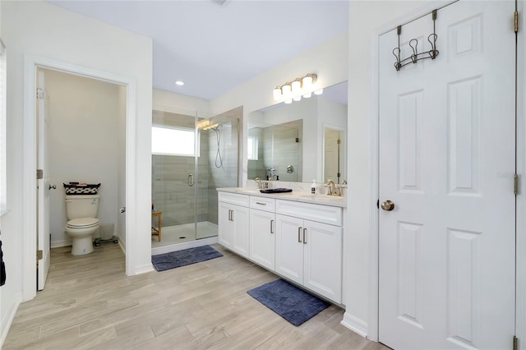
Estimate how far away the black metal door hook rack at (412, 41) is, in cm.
138.2
